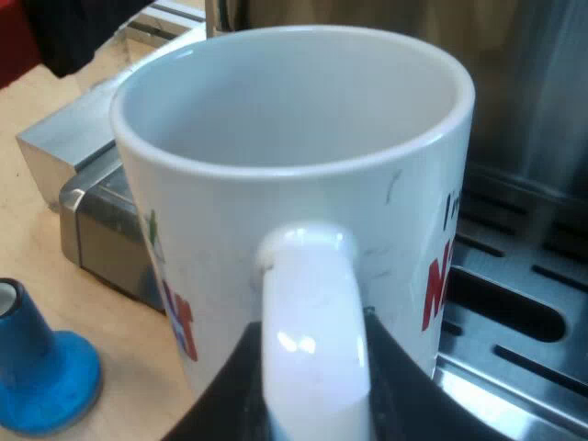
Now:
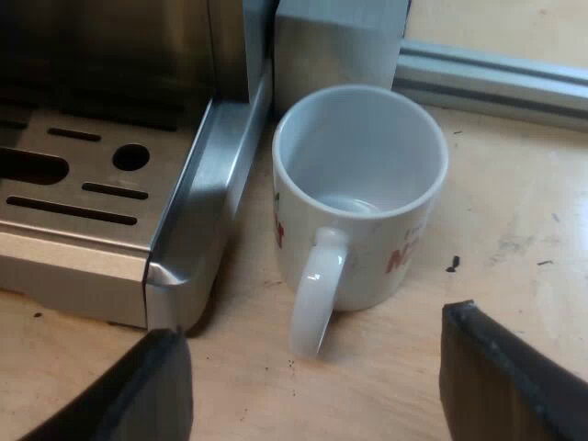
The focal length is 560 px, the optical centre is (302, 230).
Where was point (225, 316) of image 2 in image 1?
out of view
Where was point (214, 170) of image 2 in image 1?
out of view
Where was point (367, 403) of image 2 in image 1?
out of view
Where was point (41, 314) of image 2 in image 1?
out of view
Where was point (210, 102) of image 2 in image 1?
out of view
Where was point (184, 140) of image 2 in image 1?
out of view
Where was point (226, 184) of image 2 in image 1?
out of view
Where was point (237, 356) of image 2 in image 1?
out of view
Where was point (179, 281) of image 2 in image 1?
out of view
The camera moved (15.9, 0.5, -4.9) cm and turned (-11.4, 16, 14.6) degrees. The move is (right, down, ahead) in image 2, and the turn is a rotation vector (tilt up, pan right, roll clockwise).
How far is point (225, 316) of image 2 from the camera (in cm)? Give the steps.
In image 1: out of view, so can't triangulate
Depth by eye ≈ 31.7 cm
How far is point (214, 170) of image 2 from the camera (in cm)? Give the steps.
In image 1: out of view, so can't triangulate
Depth by eye ≈ 30.4 cm
